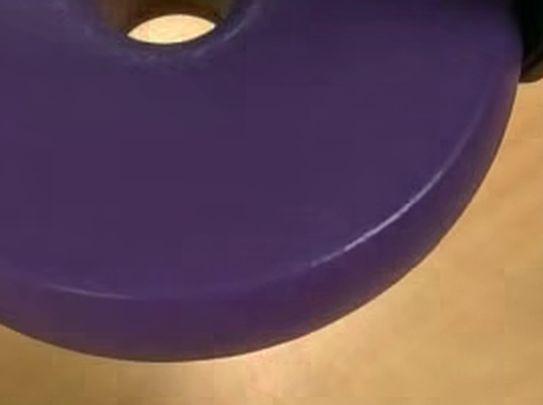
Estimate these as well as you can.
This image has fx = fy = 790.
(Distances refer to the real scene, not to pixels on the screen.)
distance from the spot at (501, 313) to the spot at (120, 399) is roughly 0.11 m
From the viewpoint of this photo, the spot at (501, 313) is 0.24 m away.
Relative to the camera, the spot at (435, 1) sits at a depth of 0.08 m.
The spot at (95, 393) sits 0.20 m from the camera.
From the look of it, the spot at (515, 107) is 0.26 m from the camera.
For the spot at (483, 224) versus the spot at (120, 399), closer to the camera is the spot at (120, 399).
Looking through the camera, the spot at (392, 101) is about 0.08 m away.
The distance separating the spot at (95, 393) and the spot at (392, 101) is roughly 0.15 m.
